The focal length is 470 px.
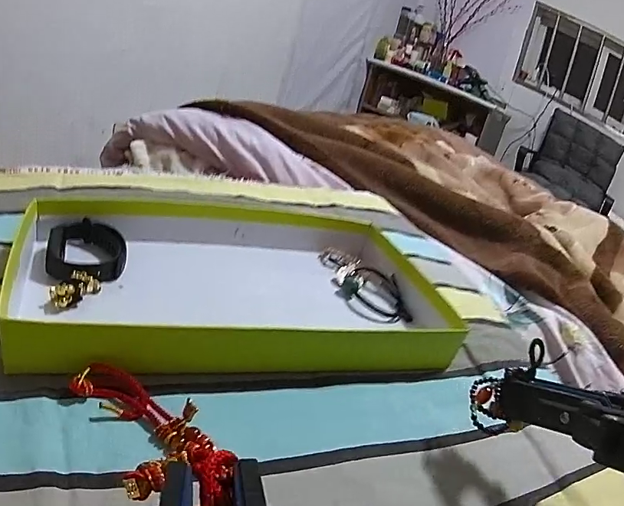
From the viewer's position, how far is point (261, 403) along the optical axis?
9.04 inches

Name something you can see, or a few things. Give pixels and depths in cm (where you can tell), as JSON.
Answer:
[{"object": "red-and-gold knotted cord charm", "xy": [175, 435]}, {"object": "black band", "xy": [87, 252]}, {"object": "gold charm", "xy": [73, 294], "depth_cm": 24.4}, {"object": "lime-green tray", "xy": [217, 350], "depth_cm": 22.6}]

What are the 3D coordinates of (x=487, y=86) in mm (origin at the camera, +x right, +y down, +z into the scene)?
(913, -869, 2193)

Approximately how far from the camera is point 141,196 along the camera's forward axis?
40.7 cm

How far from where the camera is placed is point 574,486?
0.804 ft

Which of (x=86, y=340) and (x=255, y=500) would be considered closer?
(x=255, y=500)

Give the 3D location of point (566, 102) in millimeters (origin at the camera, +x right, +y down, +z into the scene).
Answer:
(1466, -912, 2314)

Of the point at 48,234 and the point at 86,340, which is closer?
the point at 86,340

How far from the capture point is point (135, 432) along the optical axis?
0.614 ft

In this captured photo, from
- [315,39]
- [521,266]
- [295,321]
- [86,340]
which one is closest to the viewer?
[86,340]

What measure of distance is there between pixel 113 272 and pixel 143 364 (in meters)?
0.089

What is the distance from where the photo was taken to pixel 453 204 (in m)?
0.784

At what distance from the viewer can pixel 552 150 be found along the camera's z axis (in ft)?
7.499

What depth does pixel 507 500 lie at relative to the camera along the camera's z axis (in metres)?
0.222

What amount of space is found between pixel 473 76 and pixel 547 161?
1.911 ft

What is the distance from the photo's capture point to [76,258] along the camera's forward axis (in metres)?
0.294

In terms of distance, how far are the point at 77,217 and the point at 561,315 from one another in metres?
0.586

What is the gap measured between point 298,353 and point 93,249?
169 millimetres
